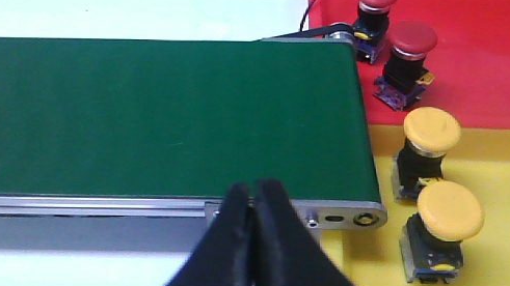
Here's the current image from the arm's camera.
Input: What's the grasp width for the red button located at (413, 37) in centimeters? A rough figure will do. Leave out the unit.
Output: 4
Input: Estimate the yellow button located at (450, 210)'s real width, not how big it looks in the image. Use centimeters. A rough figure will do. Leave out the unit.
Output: 4
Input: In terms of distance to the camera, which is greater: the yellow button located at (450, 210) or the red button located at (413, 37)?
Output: red button
